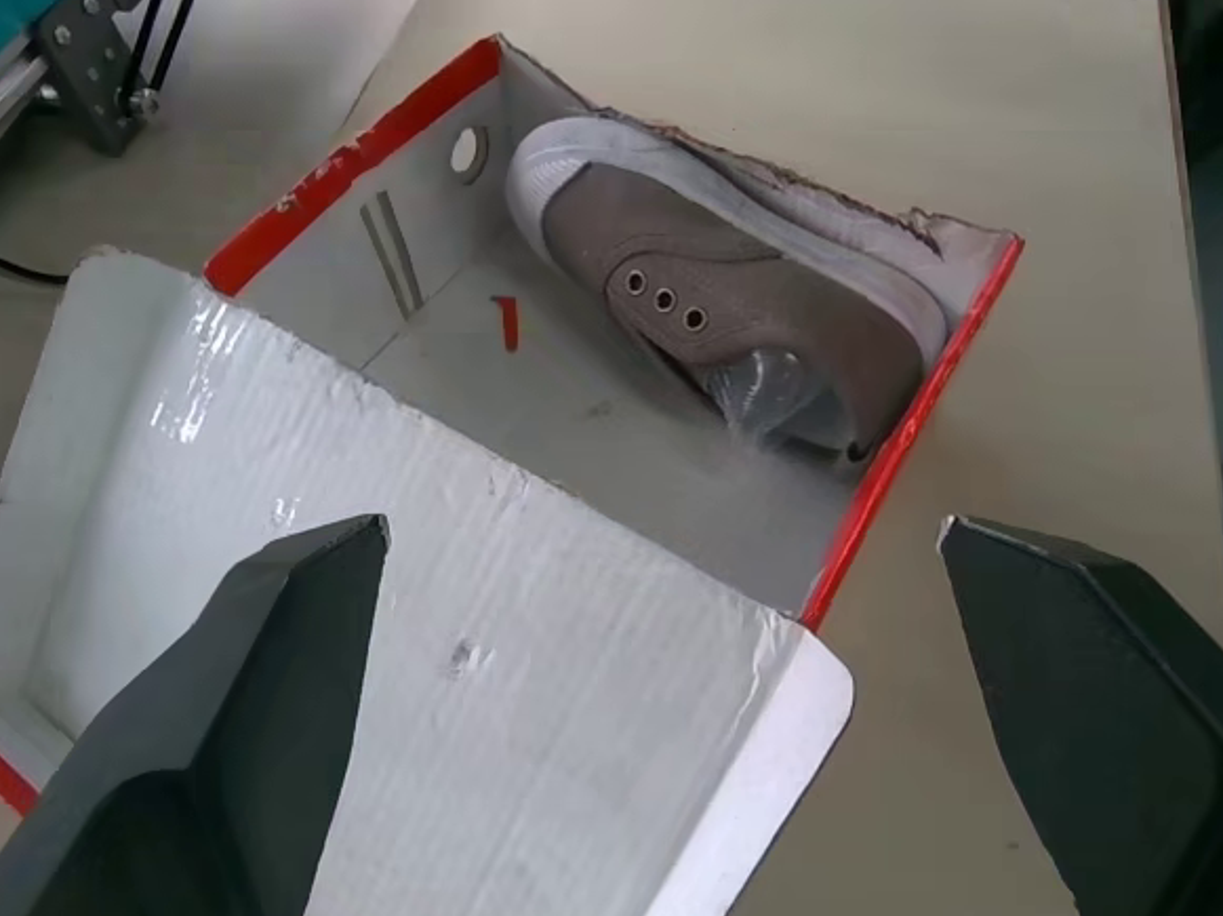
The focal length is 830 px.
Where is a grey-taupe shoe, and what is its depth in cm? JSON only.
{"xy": [811, 342], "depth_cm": 24.6}
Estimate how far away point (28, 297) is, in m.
0.34
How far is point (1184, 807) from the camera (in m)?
0.07
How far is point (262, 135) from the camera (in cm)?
38.9
